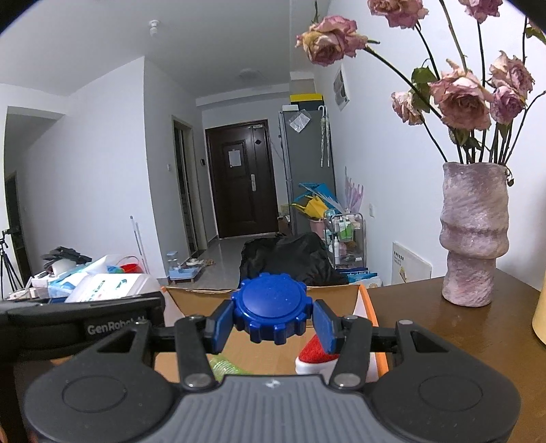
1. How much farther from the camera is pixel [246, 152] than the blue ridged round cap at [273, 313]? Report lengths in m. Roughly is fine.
By about 4.2 m.
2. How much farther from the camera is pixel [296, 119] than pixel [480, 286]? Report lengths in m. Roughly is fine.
By about 2.3 m.
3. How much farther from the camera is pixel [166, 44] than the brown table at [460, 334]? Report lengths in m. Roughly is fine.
By about 1.7 m.
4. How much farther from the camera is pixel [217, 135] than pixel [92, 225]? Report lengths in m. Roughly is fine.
By about 1.8 m.
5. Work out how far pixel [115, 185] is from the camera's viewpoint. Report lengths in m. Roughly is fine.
I'd say 2.4 m.
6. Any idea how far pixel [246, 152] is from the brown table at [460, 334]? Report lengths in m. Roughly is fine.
Straight line: 4.6 m.
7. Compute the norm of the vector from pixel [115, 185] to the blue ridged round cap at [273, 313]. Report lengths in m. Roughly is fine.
I'd say 2.9 m.
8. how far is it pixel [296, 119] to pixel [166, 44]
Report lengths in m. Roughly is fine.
They're about 1.8 m apart.
